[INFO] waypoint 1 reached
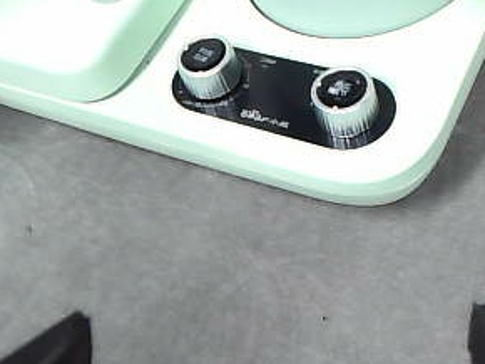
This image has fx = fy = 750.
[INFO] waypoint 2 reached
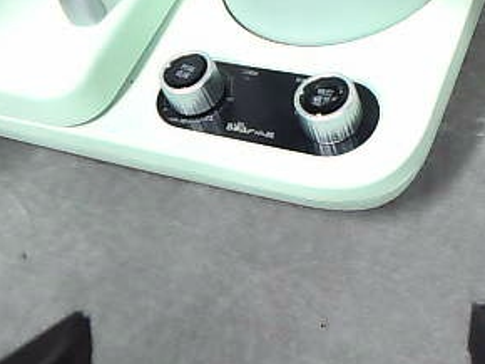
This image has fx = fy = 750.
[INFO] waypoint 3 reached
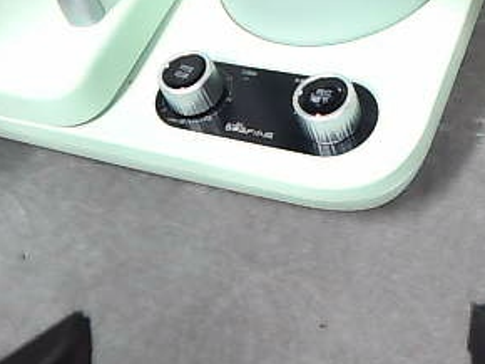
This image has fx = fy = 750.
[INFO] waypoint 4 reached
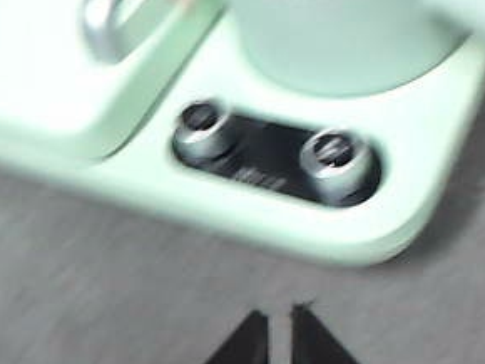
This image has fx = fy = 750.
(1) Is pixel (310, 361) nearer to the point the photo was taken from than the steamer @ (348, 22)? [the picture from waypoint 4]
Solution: Yes
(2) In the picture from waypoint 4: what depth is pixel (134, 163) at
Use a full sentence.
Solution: From where the picture was taken, pixel (134, 163) is about 17.8 inches away.
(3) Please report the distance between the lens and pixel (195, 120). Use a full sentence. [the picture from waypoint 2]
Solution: From where the picture was taken, pixel (195, 120) is about 16.8 inches away.
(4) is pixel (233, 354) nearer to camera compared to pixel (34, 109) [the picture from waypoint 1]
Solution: Yes
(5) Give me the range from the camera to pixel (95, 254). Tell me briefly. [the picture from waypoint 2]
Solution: The camera depth at pixel (95, 254) is 18.3 inches.
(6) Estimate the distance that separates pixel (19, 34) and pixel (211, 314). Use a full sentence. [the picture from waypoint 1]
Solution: Taking depth into account, pixel (19, 34) and pixel (211, 314) are 7.9 inches apart.
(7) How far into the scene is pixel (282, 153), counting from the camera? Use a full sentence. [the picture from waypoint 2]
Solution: The distance from the camera to pixel (282, 153) comes out to 15.6 inches.
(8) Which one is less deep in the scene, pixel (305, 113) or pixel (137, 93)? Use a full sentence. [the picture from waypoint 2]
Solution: When pixel (305, 113) and pixel (137, 93) are compared by distance to the camera, the closer is pixel (305, 113).
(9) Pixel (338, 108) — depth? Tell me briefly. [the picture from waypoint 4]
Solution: The camera is separated from pixel (338, 108) by 17.2 inches.
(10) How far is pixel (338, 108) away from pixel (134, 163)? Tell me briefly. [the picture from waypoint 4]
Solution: The 3D distance between pixel (338, 108) and pixel (134, 163) comes to 4.9 inches.
